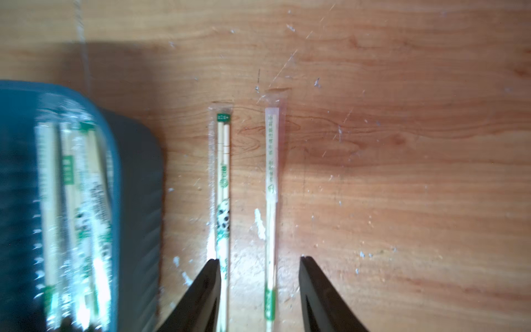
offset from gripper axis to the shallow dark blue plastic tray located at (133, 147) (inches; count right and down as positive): -3.6, -1.5
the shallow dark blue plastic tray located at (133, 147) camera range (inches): 5.2
